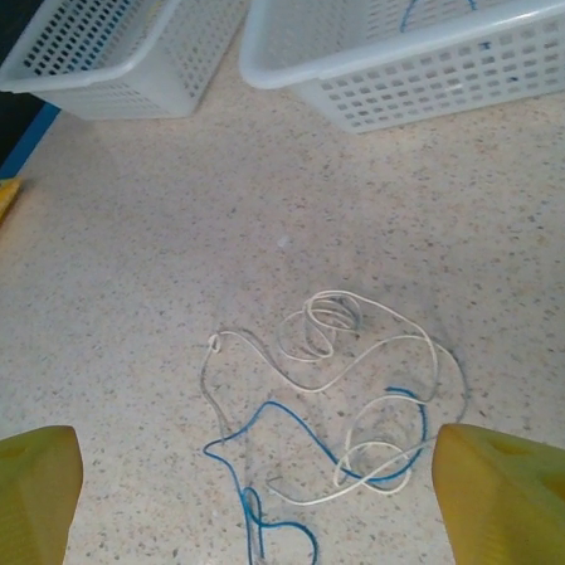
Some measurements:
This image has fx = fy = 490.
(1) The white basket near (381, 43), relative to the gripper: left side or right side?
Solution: right
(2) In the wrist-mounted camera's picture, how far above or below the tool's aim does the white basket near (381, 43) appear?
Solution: up: 2.5 inches
